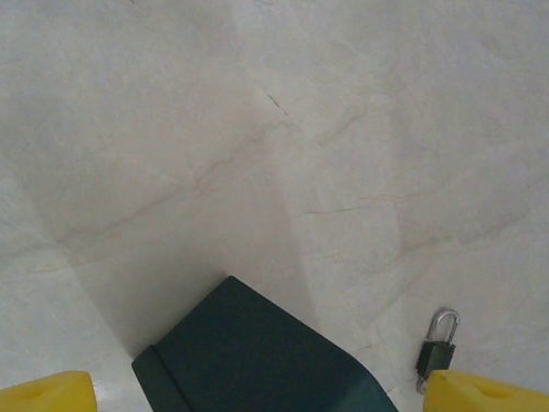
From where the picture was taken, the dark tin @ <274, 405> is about 16.6 cm away.
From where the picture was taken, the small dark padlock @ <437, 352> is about 36.2 cm away.
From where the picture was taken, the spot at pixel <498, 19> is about 33.8 cm away.
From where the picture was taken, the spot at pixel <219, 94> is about 24.1 cm away.
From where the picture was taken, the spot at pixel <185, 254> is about 24.7 cm away.
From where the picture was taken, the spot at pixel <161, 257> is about 24.0 cm away.
